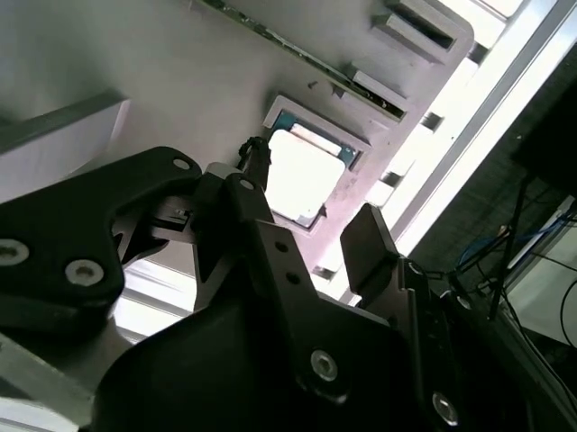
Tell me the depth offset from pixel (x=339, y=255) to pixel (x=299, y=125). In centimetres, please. approximately -6.1 cm
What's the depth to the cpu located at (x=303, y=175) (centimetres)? approximately 19.2 cm
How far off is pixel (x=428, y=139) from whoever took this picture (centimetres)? approximately 20.6 cm
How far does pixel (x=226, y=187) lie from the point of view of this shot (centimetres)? approximately 11.2 cm
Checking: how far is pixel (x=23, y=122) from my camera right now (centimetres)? approximately 12.7 cm
